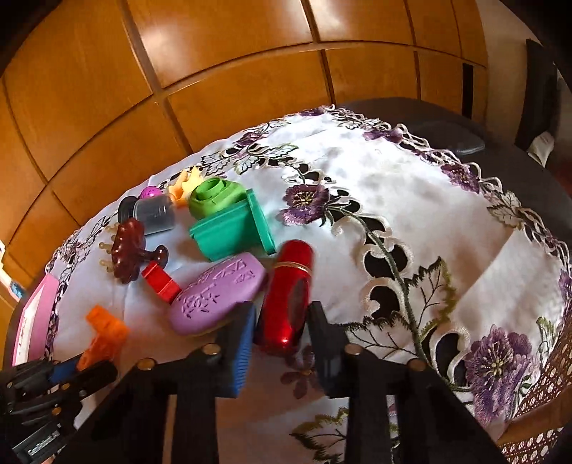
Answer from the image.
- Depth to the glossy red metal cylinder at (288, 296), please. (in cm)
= 11.3
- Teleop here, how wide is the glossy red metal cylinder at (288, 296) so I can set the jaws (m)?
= 0.024
